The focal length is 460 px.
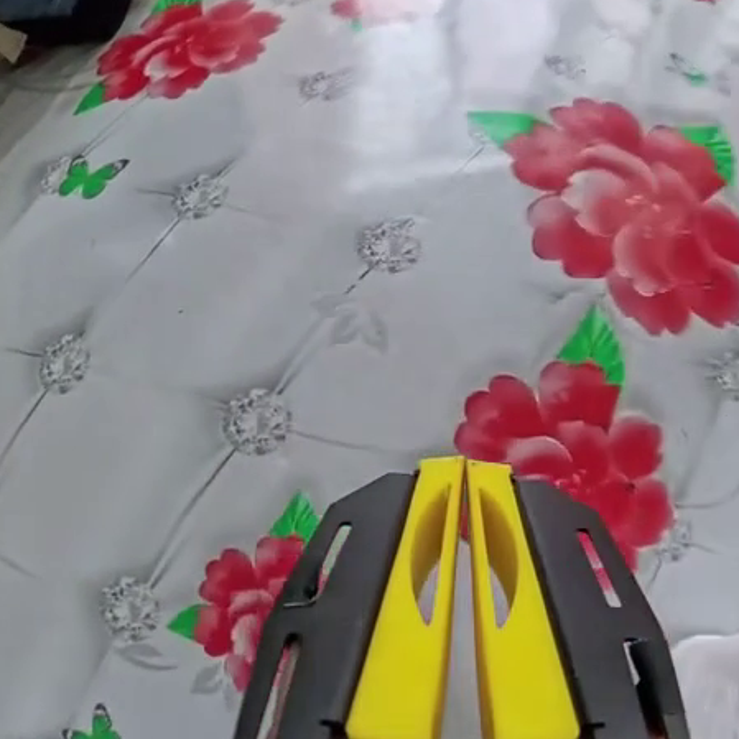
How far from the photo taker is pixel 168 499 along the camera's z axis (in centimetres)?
23.8

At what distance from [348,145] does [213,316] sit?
0.155 metres

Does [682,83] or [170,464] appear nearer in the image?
[170,464]

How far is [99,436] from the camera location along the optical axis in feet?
0.821

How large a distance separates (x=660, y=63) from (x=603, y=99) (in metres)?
0.151

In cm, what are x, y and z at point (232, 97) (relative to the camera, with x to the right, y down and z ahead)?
(-11.6, -21.8, 34.3)

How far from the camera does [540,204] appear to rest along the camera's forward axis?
1.012ft

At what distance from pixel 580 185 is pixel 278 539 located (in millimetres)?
319

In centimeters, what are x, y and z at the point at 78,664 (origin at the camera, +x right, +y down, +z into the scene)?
(-18.5, 15.8, 21.3)

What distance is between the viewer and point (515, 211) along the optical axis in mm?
305

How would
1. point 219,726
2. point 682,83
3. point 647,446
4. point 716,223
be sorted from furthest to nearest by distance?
point 682,83, point 716,223, point 647,446, point 219,726

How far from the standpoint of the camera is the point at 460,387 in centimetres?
26.4

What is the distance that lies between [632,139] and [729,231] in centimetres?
11.7

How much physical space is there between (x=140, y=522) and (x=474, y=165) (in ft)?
1.028

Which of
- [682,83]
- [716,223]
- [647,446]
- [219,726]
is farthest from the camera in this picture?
[682,83]

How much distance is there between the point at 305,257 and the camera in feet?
0.946

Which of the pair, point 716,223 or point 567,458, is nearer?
point 567,458

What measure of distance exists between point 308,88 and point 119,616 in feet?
1.260

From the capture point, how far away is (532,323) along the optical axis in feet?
0.909

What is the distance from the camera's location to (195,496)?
239mm

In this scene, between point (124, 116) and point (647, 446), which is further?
point (124, 116)

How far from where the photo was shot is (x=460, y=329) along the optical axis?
275 mm

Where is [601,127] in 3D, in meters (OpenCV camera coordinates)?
(0.186, -0.220, 0.346)
